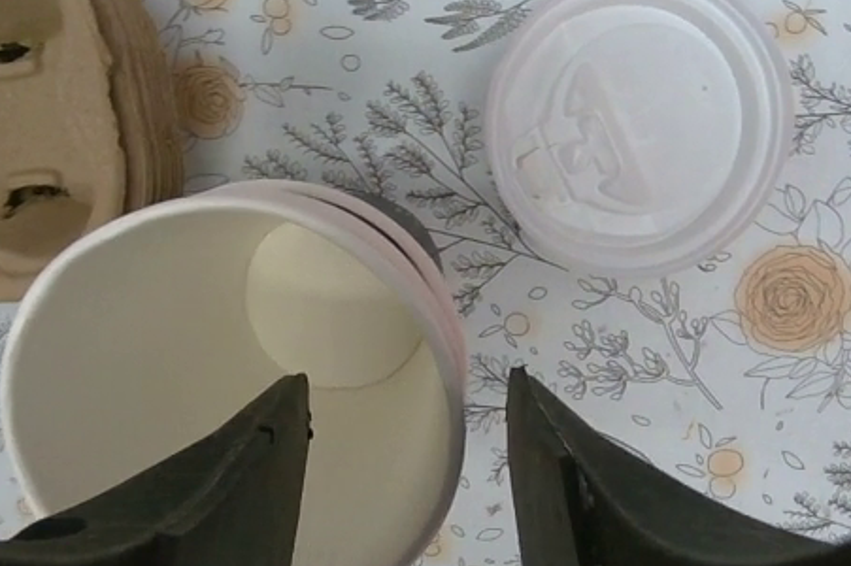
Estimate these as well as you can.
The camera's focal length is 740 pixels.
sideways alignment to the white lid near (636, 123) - Right: 71mm.
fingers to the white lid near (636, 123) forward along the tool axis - 109mm.
